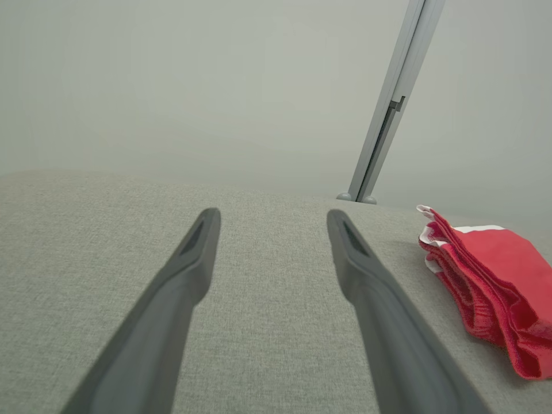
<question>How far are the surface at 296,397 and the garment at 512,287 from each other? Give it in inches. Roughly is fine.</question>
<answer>8</answer>
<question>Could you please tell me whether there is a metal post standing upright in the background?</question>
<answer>Yes, there is.</answer>
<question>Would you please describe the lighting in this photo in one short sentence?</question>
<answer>The lighting is soft and even, with no harsh shadows.</answer>
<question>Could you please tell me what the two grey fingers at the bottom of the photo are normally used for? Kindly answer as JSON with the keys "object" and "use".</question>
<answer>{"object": "gripper fingers", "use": "grasping and holding objects"}</answer>
